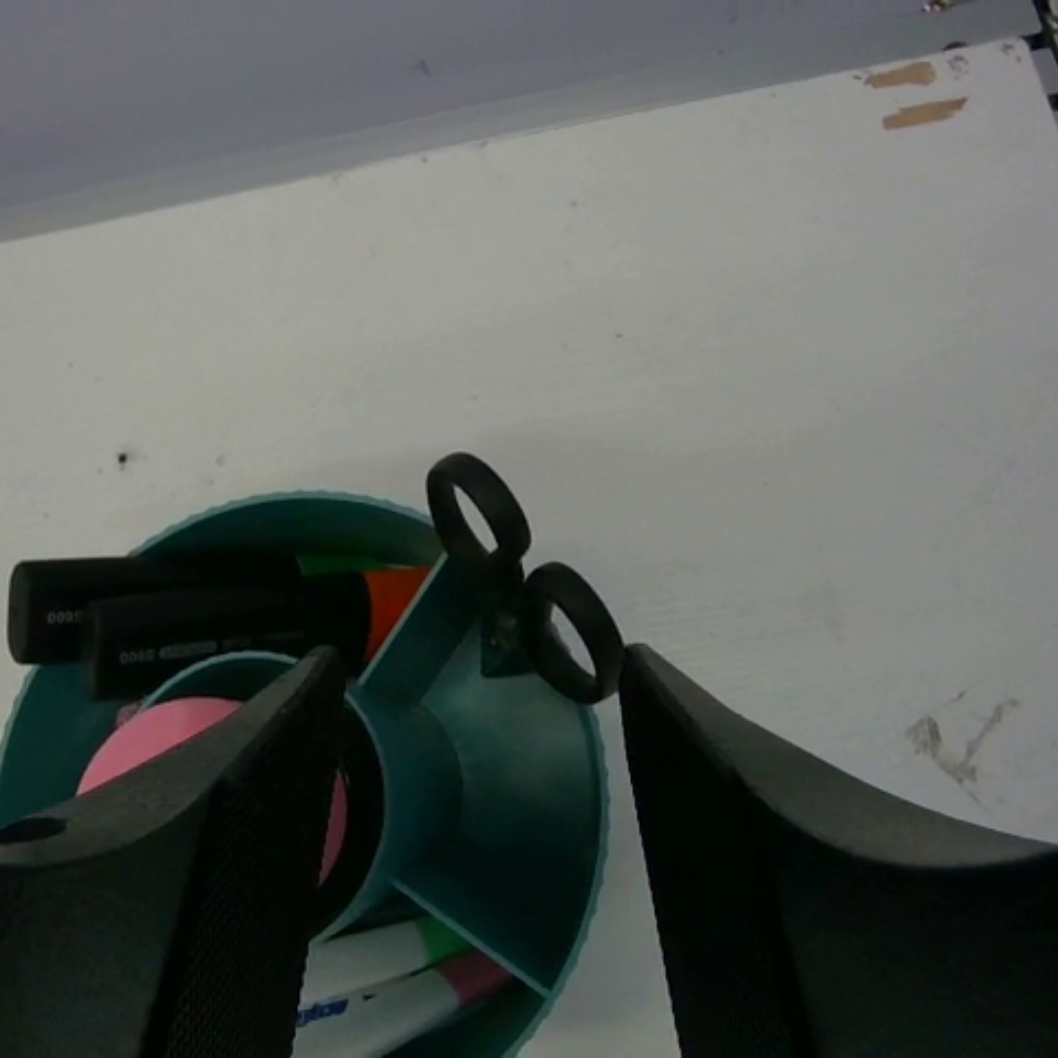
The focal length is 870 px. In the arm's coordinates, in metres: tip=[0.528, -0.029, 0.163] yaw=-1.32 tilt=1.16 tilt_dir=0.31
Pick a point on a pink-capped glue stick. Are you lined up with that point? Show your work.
Pink-capped glue stick: pixel (411, 1008)
Spot straight below the gripper: (540, 708)
Error right in the picture ≈ -0.030 m
Error up in the picture ≈ -0.075 m
Picture right, in the arm's axes = (cos(yaw), sin(yaw)) = (cos(-1.32), sin(-1.32)) = (0.248, -0.969)
Picture up, in the arm's axes = (-sin(yaw), cos(yaw)) = (0.969, 0.248)
Move = error right × picture right + error up × picture up = -0.030 × (0.248, -0.969) + (-0.075) × (0.969, 0.248) = (-0.080, 0.010) m
Goal = tip + move = (0.528, -0.029) + (-0.080, 0.010) = (0.448, -0.019) m
Distance to move = √((-0.080)² + 0.010²) = 0.081 m
Lined up (within 0.02 m)? 0.081 ≥ 0.02, so no
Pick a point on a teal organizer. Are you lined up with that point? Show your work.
Teal organizer: pixel (494, 776)
Spot straight below the gripper: (540, 708)
Error right in the picture ≈ -0.014 m
Error up in the picture ≈ -0.020 m
Picture right, in the arm's axes = (cos(yaw), sin(yaw)) = (cos(-1.32), sin(-1.32)) = (0.248, -0.969)
Picture up, in the arm's axes = (-sin(yaw), cos(yaw)) = (0.969, 0.248)
Move = error right × picture right + error up × picture up = -0.014 × (0.248, -0.969) + (-0.020) × (0.969, 0.248) = (-0.023, 0.009) m
Goal = tip + move = (0.528, -0.029) + (-0.023, 0.009) = (0.505, -0.020) m
Distance to move = √((-0.023)² + 0.009²) = 0.025 m
Lined up (within 0.02 m)? 0.025 ≥ 0.02, so no
